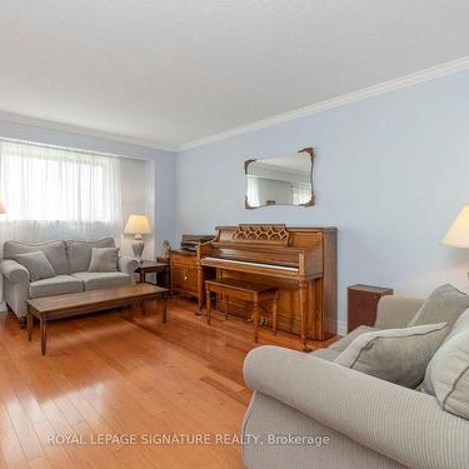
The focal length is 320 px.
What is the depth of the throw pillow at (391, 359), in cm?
110.4
